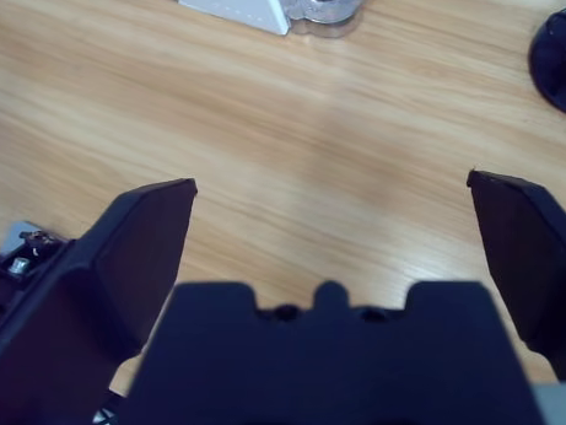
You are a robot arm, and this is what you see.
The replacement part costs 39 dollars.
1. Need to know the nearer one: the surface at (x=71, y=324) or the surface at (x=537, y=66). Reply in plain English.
The surface at (x=71, y=324) is the nearer one.
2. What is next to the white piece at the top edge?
A shiny, see-through rounded object
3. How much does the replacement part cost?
The replacement part costs 39 dollars.
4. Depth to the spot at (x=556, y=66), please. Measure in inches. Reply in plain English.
11.4 inches from the camera.
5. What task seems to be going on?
Unclear; nothing is being gripped
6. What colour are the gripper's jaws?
Black
